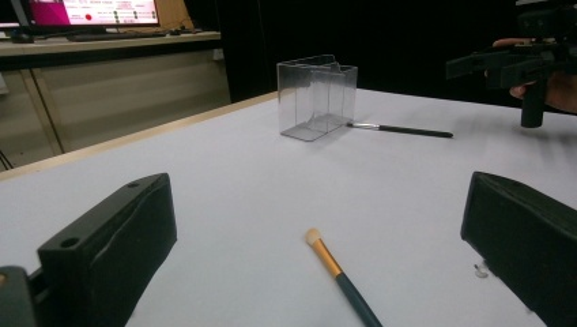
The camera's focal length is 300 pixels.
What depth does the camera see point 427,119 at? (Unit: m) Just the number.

0.490

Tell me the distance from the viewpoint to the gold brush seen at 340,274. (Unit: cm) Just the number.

19.2

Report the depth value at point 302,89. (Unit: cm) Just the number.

38.4

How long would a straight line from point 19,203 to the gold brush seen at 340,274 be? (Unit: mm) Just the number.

310

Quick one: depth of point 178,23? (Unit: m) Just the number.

1.918

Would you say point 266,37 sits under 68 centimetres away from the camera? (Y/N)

N

